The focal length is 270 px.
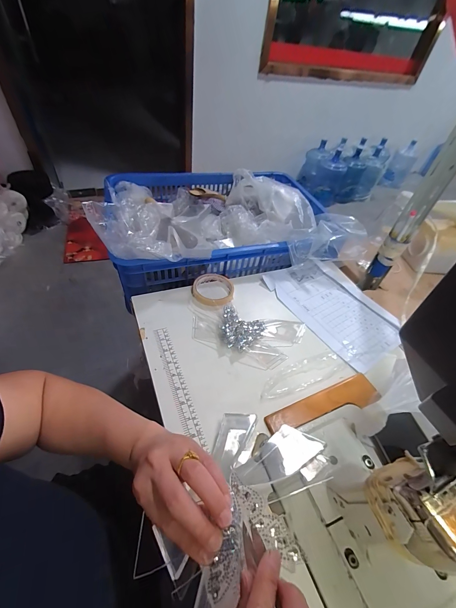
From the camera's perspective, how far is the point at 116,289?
153.3 centimetres

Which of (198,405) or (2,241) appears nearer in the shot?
(198,405)

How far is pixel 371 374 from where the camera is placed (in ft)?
1.601

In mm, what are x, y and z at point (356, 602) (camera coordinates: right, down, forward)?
(140, 324, 284)

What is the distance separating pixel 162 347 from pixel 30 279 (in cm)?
145.4

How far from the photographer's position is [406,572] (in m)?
0.295

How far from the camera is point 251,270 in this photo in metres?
0.687

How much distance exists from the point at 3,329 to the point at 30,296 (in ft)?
0.700

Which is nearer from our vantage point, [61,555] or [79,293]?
[61,555]

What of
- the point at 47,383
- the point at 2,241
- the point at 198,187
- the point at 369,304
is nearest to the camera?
the point at 47,383

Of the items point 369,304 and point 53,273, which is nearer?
point 369,304

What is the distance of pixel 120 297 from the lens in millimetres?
1538

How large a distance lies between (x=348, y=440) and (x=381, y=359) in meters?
0.212

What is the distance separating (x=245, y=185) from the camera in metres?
0.826

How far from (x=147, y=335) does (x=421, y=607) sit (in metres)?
0.492

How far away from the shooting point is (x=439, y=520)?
0.628 feet

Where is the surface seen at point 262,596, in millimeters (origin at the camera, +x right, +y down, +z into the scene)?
(24, 197, 175)

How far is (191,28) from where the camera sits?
1.519 metres

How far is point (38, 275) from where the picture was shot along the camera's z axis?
1.539 metres

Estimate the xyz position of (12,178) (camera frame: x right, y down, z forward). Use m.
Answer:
(-1.317, -0.768, 1.624)

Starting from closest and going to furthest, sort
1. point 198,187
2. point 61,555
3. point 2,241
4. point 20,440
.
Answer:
point 61,555
point 20,440
point 198,187
point 2,241

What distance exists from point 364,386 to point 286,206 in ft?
1.770

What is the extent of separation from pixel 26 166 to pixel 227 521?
7.709 ft
